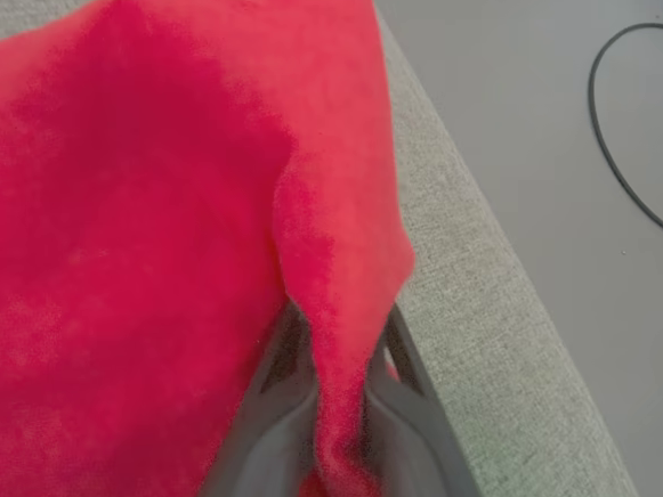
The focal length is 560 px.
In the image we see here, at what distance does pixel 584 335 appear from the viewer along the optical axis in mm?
554

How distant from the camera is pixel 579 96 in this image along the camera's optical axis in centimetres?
65.4

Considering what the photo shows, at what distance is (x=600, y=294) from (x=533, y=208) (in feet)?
0.360

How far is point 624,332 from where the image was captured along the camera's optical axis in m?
0.565

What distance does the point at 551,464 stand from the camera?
15.7 centimetres

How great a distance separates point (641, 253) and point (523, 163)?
15.9 cm

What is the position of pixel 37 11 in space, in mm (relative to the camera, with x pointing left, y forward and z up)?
(88, 162, 71)

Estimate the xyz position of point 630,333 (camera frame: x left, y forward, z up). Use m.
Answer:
(-0.300, 0.566, -0.085)

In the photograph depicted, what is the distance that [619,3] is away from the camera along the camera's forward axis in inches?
28.44

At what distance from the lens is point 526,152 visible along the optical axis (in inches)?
24.04

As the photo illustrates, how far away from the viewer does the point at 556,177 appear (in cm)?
60.8

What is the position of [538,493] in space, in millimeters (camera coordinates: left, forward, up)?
(-55, 152, -64)

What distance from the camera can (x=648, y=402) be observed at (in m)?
0.547

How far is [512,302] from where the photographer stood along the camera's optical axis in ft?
0.566
